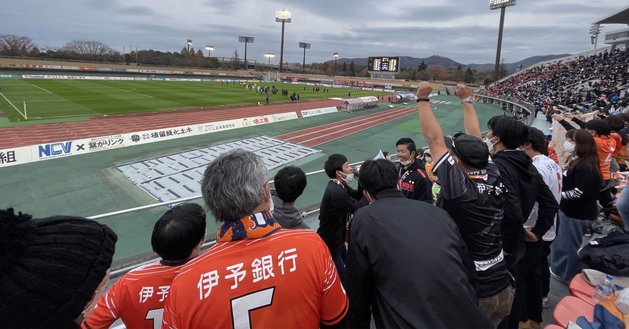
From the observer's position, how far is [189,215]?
1.96 meters

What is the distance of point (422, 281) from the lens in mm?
1542

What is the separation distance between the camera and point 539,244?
320cm

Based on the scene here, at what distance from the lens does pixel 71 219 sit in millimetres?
1412

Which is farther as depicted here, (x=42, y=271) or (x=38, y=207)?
(x=38, y=207)

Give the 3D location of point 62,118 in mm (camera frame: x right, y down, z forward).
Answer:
(-18862, -3442, 21344)

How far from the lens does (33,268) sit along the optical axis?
3.79 feet

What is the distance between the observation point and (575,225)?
3912mm

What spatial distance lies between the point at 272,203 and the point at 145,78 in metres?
72.4

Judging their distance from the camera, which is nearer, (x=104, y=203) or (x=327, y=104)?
(x=104, y=203)

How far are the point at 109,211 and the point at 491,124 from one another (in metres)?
10.1

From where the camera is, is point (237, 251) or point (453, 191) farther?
point (453, 191)

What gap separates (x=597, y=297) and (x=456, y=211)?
80.3 inches

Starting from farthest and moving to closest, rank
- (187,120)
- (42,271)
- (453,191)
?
(187,120), (453,191), (42,271)

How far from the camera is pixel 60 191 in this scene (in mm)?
9742

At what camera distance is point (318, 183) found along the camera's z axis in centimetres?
693

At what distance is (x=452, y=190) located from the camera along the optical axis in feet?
7.14

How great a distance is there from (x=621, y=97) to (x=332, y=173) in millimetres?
23477

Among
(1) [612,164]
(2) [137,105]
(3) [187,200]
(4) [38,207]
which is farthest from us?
(2) [137,105]

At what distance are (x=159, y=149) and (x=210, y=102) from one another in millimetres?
19862

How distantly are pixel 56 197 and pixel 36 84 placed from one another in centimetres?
4316

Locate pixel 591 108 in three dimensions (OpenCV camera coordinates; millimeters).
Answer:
(14568, -2929, 14992)

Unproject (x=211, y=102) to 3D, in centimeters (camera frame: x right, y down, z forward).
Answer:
(-1184, -710, 3291)
